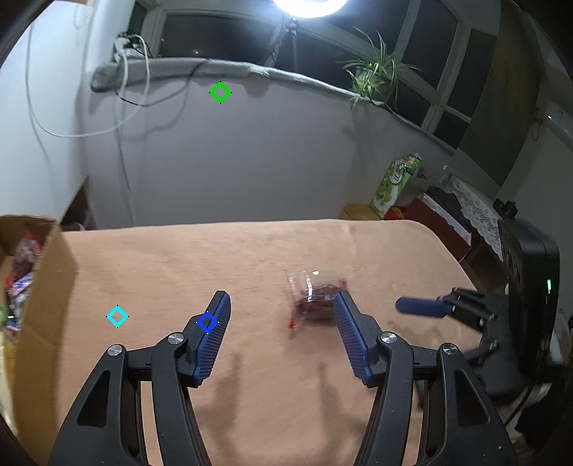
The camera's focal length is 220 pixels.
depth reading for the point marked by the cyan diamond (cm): 14
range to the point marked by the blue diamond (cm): 9
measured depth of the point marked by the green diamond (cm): 46
